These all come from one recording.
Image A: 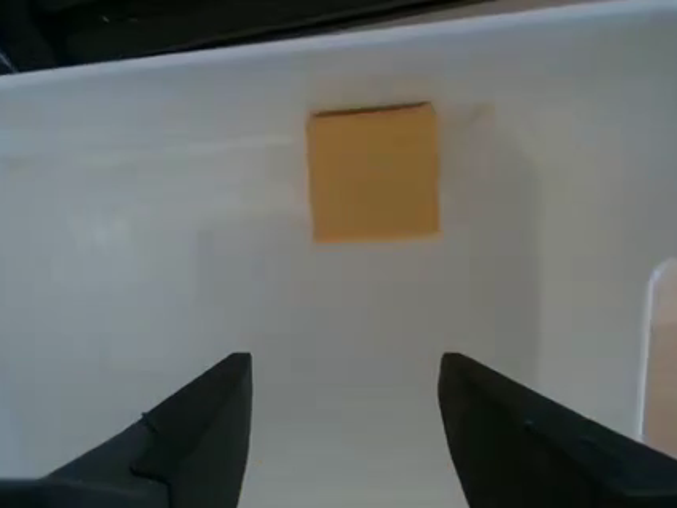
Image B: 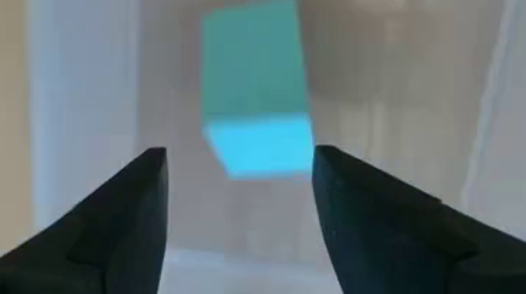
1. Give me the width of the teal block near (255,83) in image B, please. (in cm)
about 2.9 cm
